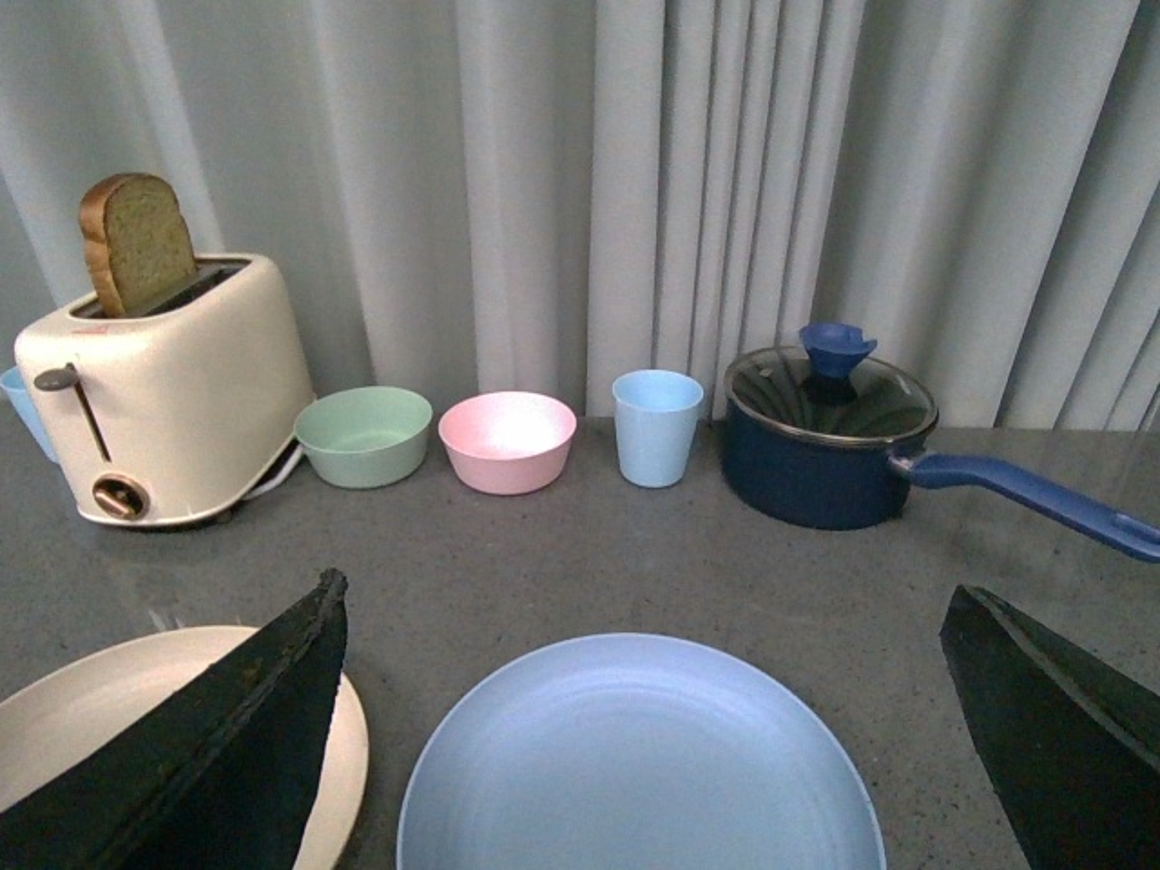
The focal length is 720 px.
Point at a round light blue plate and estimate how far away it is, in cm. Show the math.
Pixel: (635, 762)
Opposite edges: (423, 751), (845, 751)
Size in pixels = 845 - 423 = 422 px
Physical size ≈ 21.1 cm
Depth = focal length * physical size / size in pixels = 720 * 21.1 / 422 = 36.0 cm
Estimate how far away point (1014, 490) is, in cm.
46.4
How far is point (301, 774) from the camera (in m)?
0.09
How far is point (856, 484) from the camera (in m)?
0.54
